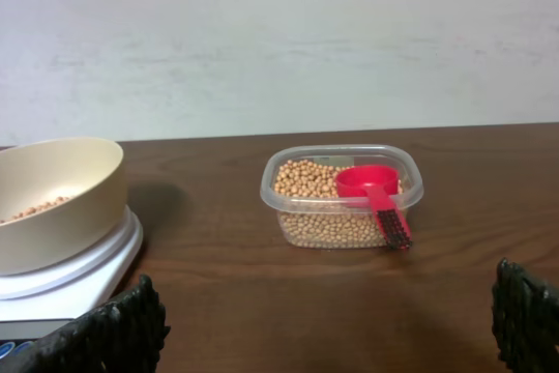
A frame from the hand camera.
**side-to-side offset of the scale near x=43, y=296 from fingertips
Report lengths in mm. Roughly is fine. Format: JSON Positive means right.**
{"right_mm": -234}

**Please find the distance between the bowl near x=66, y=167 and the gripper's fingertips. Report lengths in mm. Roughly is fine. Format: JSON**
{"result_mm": 400}

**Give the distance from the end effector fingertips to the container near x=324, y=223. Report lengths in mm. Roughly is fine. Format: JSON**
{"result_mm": 228}

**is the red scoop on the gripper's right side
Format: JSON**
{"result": true}

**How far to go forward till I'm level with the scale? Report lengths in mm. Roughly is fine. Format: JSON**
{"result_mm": 145}

